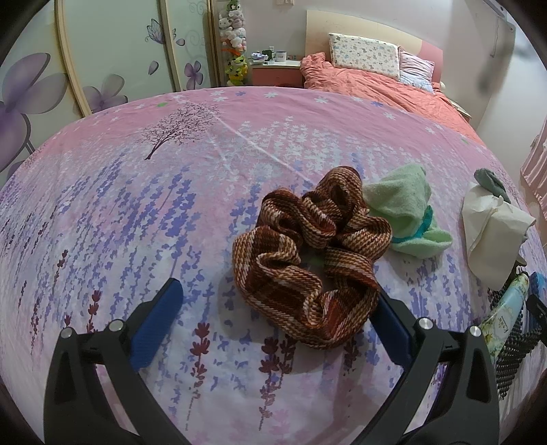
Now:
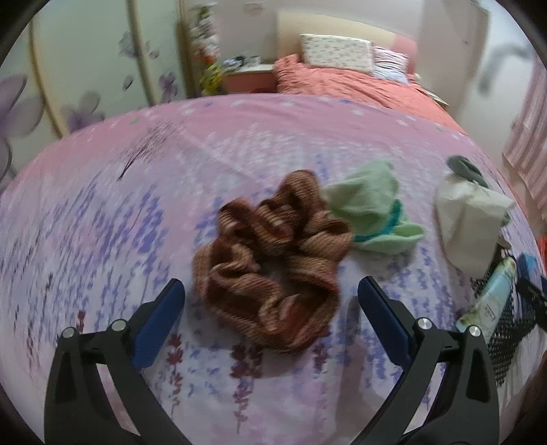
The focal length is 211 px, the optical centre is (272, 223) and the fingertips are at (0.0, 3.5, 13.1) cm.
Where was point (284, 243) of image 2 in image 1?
[329, 237]
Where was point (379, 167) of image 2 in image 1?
[414, 171]
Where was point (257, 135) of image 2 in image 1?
[293, 128]
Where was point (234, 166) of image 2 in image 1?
[271, 156]
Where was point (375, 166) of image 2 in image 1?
[411, 171]
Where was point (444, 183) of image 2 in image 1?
[471, 195]
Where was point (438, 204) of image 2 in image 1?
[464, 214]
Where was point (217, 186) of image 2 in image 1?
[254, 174]
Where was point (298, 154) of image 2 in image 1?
[335, 151]
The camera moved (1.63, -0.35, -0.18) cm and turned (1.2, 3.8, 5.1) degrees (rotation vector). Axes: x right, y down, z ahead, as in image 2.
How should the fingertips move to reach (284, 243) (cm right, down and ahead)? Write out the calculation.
Match in image 1: (329, 237)
Lens distortion: small
Corrected for the turn = (329, 237) rotated by (-1.2, -3.8, -5.1) degrees = (316, 237)
Disparity in x = 316 − 284 = 32 px
Pixels from centre = 316 − 272 = 44 px
Depth = (focal length × move right − pixels from centre × move ahead) ÷ disparity = (211 × 1.63 − 44 × (-0.18)) ÷ 32 = (343.93 − (-7.92)) ÷ 32 = 351.85 ÷ 32 = 11.0 cm
Right of the camera = (x − centre x) × depth ÷ focal length = (284 − 272) × 11.0 ÷ 211 = 0.6 cm
Down from the camera = (y − centre y) × depth ÷ focal length = (243 − 223) × 11.0 ÷ 211 = 1.0 cm
From the fingertips = (right, down, depth) − fingertips = (0.6, 1.0, 11.0) − (0.0, 3.5, 13.1) = (0.6, -2.5, -2.1) cm
Would the fingertips close on that exact spot? no
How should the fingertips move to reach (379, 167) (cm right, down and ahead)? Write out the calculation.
Match in image 1: (414, 171)
Lens distortion: too large to triangulate
Estimated depth ≈ 14.3 cm
Right of the camera ≈ 8.2 cm
Down from the camera ≈ -4.3 cm
From the fingertips = (right, down, depth) − fingertips = (8.2, -4.3, 14.3) − (0.0, 3.5, 13.1) = (8.2, -7.8, 1.2) cm
Would the fingertips close on that exact spot? no
